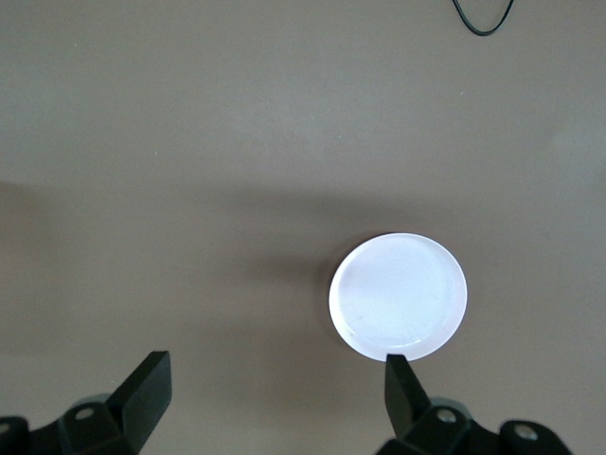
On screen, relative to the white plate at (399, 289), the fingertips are lower.
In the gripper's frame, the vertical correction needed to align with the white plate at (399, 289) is 64 millimetres down.
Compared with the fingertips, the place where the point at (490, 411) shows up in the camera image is lower.
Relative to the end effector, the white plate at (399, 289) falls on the right.
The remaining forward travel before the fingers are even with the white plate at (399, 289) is 337 millimetres.
